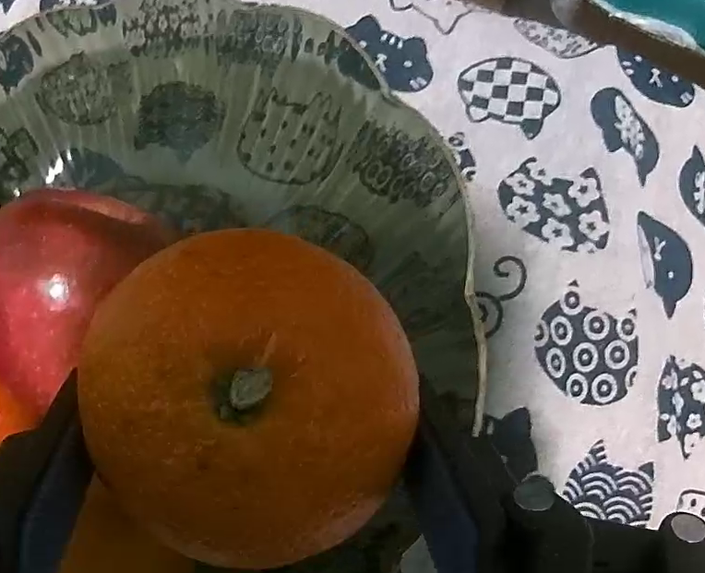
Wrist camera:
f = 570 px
Q: Compute the depth of the surface at (33, 318) in camera coordinates. Give it in m.
A: ~0.125 m.
Q: Report the depth value at the surface at (350, 89). Give it in m.
A: ~0.197 m.
Q: depth from camera for the surface at (396, 156)
Give it in m.
A: ~0.184 m.
Q: Which of these is closer to the viewer: the surface at (185, 351) or the surface at (408, 22)?
A: The surface at (185, 351).
Q: Estimate, in the real 3D scene, the distance from the surface at (350, 89) to the surface at (185, 351). Give it in m.
A: ~0.143 m.
